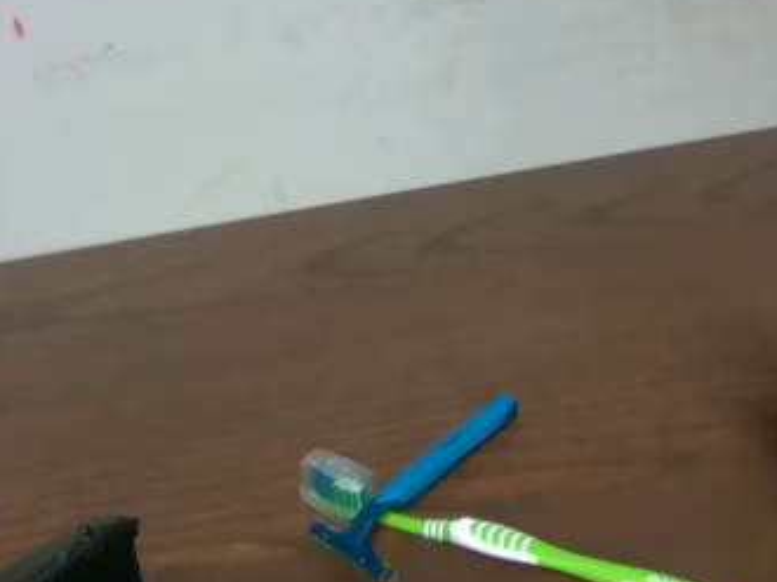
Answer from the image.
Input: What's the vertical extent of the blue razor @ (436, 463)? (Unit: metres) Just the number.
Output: 0.016
